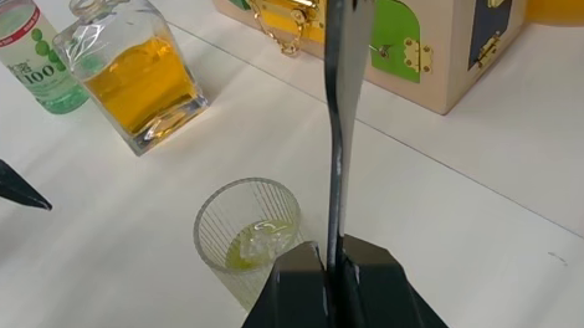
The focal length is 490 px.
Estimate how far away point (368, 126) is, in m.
0.43
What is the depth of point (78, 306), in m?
0.40
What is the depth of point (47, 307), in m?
0.40
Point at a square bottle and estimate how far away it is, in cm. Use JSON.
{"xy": [136, 68], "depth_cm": 41.5}
